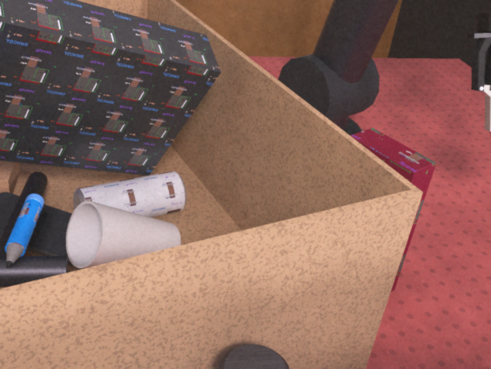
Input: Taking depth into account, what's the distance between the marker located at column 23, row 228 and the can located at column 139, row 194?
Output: 0.225 meters
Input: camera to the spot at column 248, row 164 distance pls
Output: 0.754 meters
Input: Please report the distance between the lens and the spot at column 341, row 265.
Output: 0.510 meters
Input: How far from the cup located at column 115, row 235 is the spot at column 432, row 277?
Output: 0.396 meters
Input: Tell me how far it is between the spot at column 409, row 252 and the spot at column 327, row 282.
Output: 0.330 meters
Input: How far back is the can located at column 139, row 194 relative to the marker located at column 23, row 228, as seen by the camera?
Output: 0.213 meters
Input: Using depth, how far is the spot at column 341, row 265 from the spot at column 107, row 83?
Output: 0.311 meters
